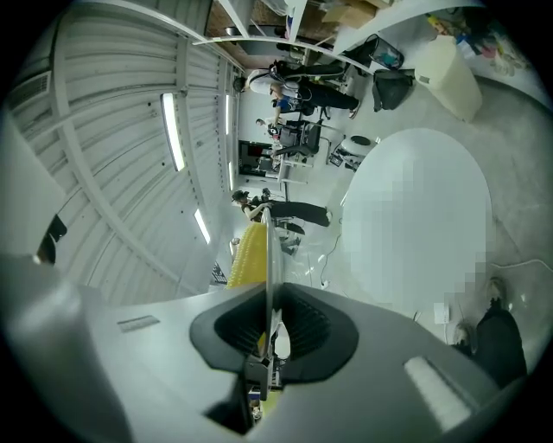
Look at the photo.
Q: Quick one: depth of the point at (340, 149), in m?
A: around 1.063m
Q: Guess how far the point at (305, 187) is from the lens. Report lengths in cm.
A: around 317.0cm
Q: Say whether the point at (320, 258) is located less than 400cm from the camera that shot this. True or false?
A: true
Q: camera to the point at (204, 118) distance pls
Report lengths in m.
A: around 2.508m
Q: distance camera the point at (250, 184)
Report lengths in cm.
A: around 506.0cm
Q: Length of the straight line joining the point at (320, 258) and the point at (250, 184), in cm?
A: around 408.3cm
